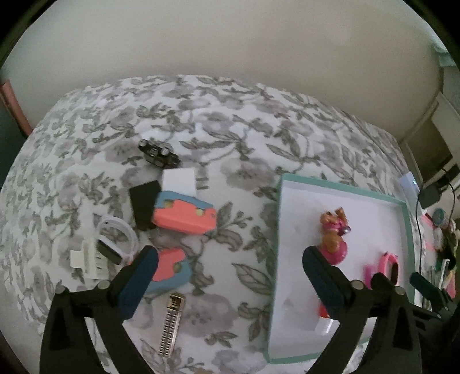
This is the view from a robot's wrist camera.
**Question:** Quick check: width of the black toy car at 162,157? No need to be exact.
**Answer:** The real width of the black toy car at 162,157 is roughly 3 centimetres.

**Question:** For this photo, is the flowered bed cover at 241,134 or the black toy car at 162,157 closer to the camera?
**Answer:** The nearer to the camera, of the flowered bed cover at 241,134 and the black toy car at 162,157, is the black toy car.

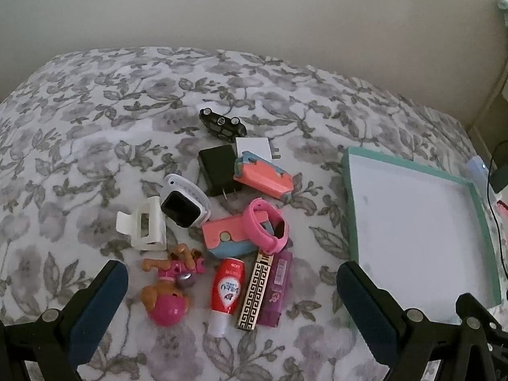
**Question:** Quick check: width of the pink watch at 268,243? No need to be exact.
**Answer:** The real width of the pink watch at 268,243 is roughly 5 centimetres.

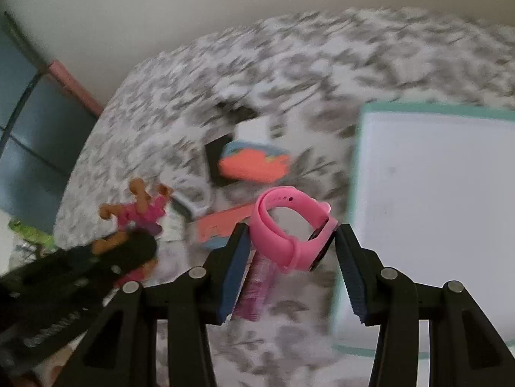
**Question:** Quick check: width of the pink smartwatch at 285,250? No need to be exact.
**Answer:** The real width of the pink smartwatch at 285,250 is roughly 4 centimetres.

